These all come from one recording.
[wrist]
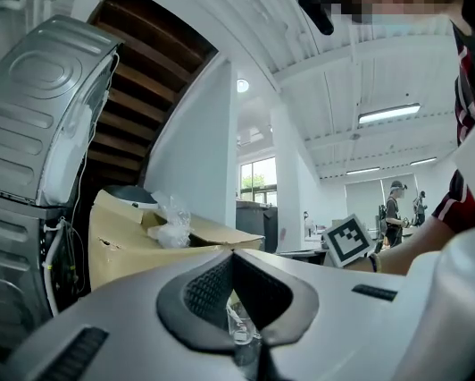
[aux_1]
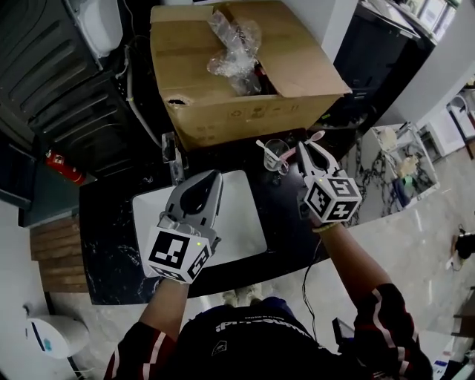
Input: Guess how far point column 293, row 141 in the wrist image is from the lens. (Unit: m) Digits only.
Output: 1.54
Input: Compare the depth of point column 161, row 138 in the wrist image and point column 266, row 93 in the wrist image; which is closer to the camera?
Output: point column 266, row 93 in the wrist image
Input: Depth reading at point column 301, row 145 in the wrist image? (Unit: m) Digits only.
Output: 2.75
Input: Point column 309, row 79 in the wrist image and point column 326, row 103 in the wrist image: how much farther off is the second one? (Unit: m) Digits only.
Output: 0.38
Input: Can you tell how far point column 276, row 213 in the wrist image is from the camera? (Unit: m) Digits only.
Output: 1.71
